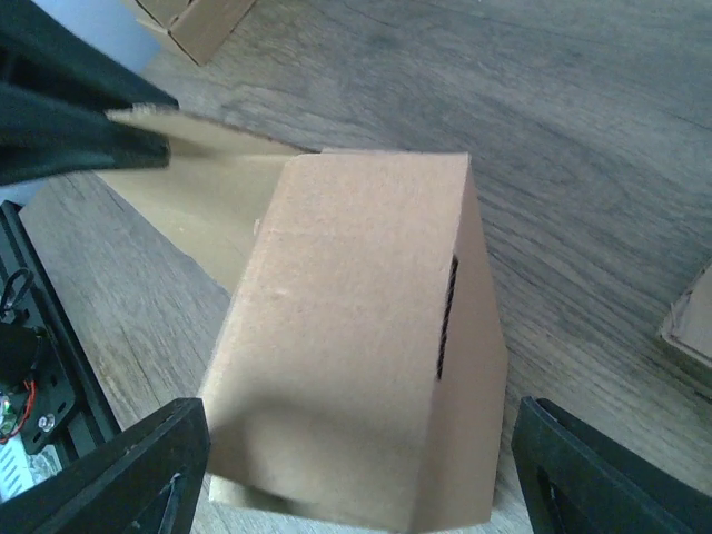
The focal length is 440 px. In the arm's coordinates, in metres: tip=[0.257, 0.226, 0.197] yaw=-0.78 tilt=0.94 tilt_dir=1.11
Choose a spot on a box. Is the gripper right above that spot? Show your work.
Box: at (357, 377)
Where the gripper would land: (361, 423)
Offset right in the picture: about -0.001 m
Offset up in the picture: about 0.010 m
Picture right, in the arm's axes = (cos(yaw), sin(yaw)) = (cos(-0.78), sin(-0.78)) = (0.711, -0.703)
Picture up, in the arm's axes = (-sin(yaw), cos(yaw)) = (0.703, 0.711)
Move = offset right * picture right + offset up * picture up = -0.001 * (0.711, -0.703) + 0.010 * (0.703, 0.711) = (0.006, 0.008) m
Goal = tip + move = (0.257, 0.226) + (0.006, 0.008) = (0.263, 0.234) m
Distance to move = sqrt(0.006^2 + 0.008^2) = 0.010 m
Lined up (within 0.02 m)? 0.010 < 0.02, so yes
